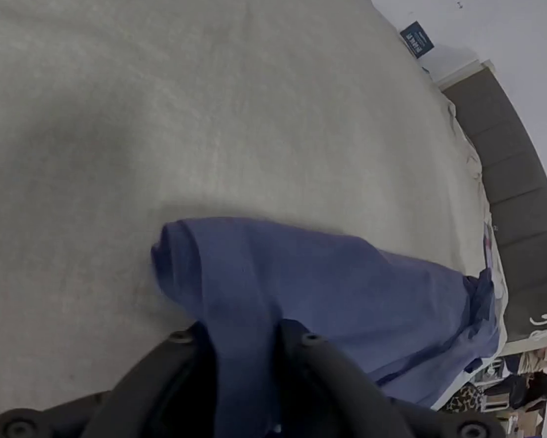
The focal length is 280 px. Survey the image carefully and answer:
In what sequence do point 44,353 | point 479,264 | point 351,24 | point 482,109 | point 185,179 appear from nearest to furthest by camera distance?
point 44,353
point 185,179
point 351,24
point 479,264
point 482,109

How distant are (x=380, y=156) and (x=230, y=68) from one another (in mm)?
188

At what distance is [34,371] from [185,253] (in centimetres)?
7.3

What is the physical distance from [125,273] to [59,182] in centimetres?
4.2

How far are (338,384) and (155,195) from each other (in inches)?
3.76

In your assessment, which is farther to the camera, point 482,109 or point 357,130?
point 482,109

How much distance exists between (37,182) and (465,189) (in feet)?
2.802

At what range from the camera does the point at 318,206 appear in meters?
0.182

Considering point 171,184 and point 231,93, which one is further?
point 231,93

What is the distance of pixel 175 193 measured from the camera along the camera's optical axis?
0.115 metres

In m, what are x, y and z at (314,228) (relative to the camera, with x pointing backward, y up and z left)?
(-0.174, -0.006, -0.026)

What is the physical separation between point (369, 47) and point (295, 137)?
37.1cm

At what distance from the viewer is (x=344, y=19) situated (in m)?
0.378

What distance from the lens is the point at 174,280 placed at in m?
0.098

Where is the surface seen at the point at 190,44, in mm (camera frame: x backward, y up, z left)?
(-141, 105, 49)

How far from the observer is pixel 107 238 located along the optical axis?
0.299 feet

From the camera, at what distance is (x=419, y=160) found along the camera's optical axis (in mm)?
398

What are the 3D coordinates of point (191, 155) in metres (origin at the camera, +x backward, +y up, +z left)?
(-0.125, 0.030, 0.038)

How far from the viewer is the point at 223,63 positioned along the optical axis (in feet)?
0.510

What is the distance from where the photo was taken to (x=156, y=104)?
0.117 metres

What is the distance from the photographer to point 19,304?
0.064 m

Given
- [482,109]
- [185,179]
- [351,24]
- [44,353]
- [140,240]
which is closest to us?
[44,353]

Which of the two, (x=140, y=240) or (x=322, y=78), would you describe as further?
(x=322, y=78)
